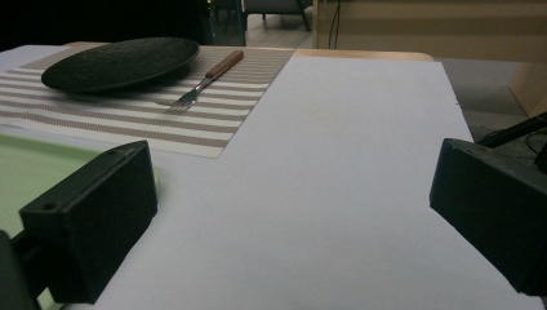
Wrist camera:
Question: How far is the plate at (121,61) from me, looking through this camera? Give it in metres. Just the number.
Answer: 0.433

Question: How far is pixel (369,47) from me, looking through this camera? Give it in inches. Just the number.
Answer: 56.4

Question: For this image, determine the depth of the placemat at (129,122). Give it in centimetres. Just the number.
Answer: 29.7

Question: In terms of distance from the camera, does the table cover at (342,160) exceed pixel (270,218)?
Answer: yes

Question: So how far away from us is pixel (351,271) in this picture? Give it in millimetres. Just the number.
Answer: 149

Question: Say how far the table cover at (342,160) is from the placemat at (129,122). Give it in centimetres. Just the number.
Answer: 22.4

